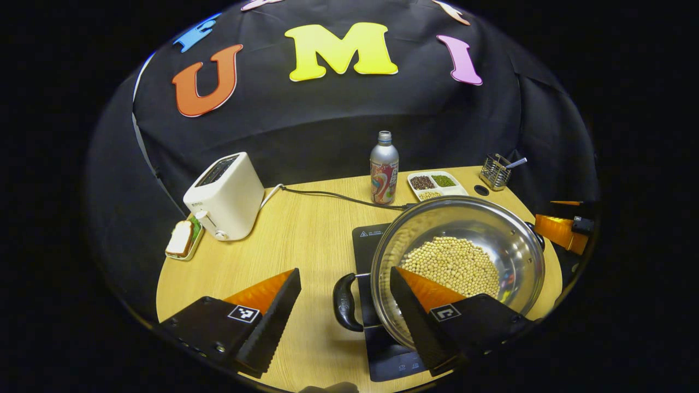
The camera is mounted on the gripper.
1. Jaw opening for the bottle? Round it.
My estimate is 6 centimetres.
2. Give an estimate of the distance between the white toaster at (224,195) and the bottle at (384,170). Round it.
It's about 34 centimetres.
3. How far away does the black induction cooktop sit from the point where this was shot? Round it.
I'd say 29 centimetres.
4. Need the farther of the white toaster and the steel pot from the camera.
The white toaster is further.
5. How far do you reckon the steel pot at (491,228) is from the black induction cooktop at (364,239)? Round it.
That's roughly 22 centimetres.
